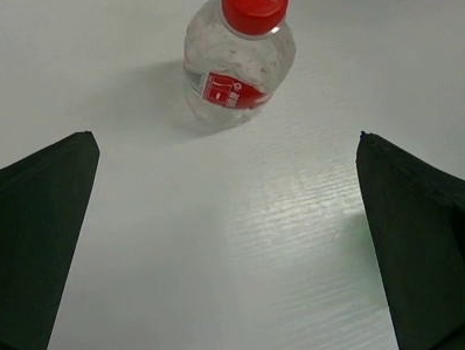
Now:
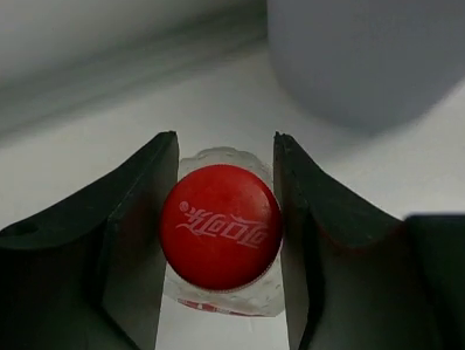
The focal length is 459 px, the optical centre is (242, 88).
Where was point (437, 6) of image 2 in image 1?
out of view
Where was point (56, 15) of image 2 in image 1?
out of view
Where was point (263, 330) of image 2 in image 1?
[260, 115]
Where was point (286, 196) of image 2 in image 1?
on the gripper
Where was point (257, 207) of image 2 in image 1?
moved
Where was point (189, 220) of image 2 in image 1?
moved
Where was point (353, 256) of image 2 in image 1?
on the gripper
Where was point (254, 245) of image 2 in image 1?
moved
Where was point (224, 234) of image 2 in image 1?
moved
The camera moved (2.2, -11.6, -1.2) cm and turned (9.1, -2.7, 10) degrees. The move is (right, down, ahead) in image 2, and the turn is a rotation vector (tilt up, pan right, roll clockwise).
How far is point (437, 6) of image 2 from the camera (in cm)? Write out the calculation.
Same point in image 1: out of view, so can't triangulate
Depth ≈ 24.6 cm
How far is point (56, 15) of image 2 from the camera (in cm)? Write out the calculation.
Same point in image 1: out of view, so can't triangulate
Depth ≈ 43.2 cm
